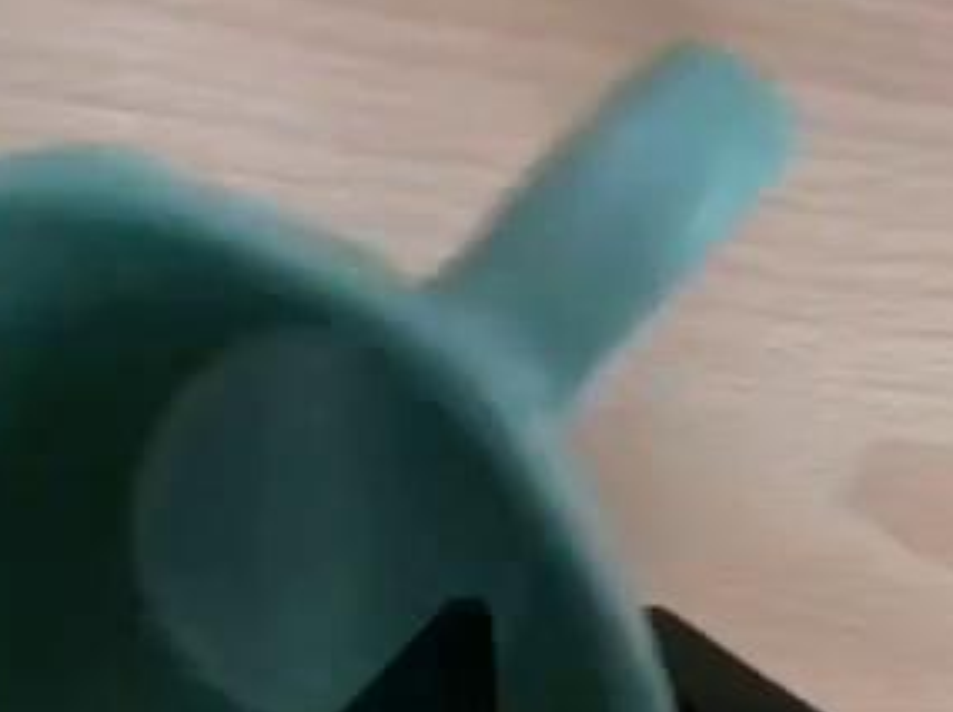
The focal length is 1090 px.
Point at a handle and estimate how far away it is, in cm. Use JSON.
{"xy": [643, 188], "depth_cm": 18.5}
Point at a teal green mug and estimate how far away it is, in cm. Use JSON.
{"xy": [205, 486], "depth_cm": 17.0}
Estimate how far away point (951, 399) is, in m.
0.18
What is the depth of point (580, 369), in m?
0.18
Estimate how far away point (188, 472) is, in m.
0.17
